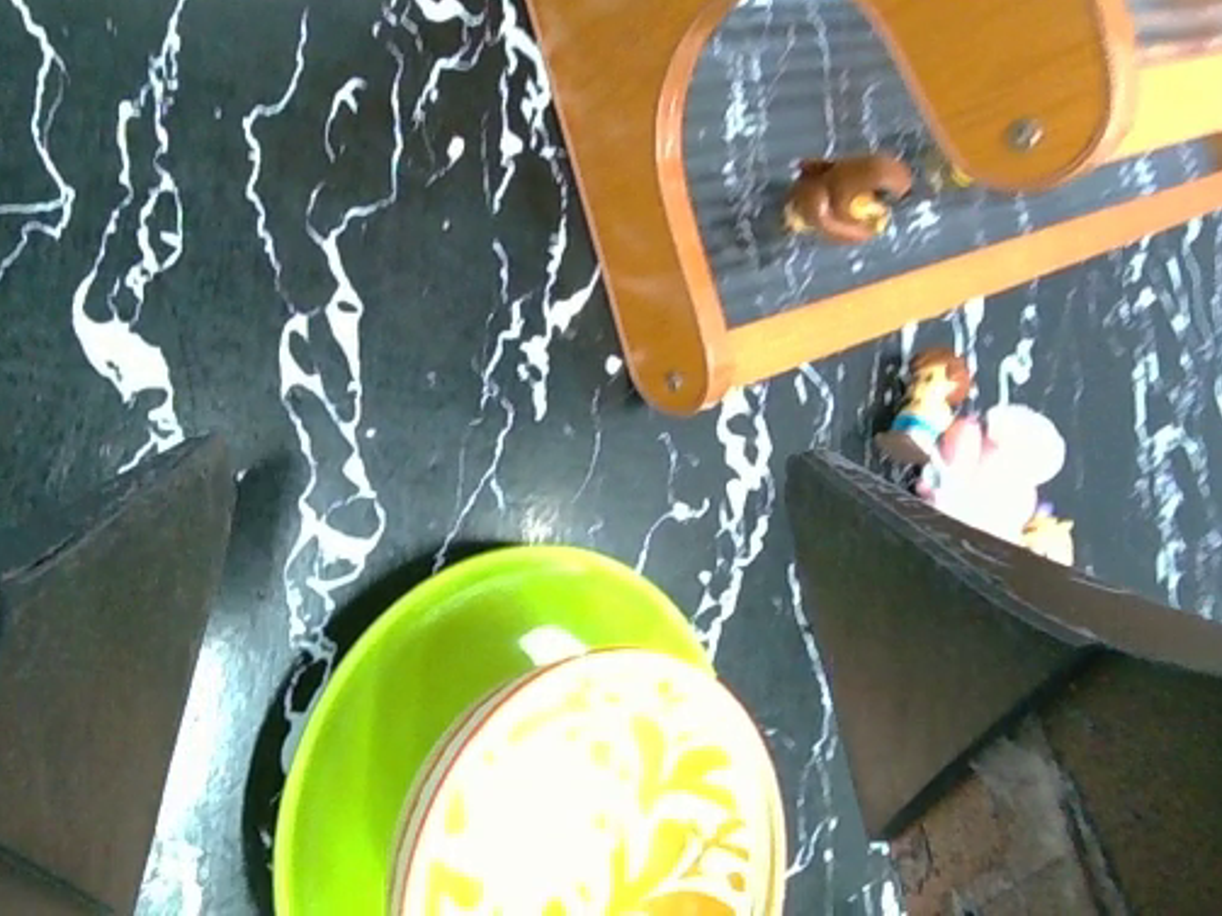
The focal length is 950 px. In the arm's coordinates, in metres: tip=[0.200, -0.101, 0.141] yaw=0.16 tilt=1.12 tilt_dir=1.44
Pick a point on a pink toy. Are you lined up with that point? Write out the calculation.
Pink toy: at (994, 460)
Spot straight below the gripper: (272, 480)
Offset right in the image ≈ 0.282 m
Offset up in the image ≈ 0.014 m
Image right, in the arm's axes = (cos(yaw), sin(yaw)) = (cos(0.16), sin(0.16)) = (0.987, 0.159)
Image up, in the arm's axes = (-sin(yaw), cos(yaw)) = (-0.159, 0.987)
Move = offset right × image right + offset up × image up = 0.282 × (0.987, 0.159) + 0.014 × (-0.159, 0.987) = (0.276, 0.059) m
Target = tip + move = (0.200, -0.101) + (0.276, 0.059) = (0.476, -0.042) m
Distance to move = √(0.276² + 0.059²) = 0.282 m
Lined up (within 0.02 m)? 0.282 ≥ 0.02, so no
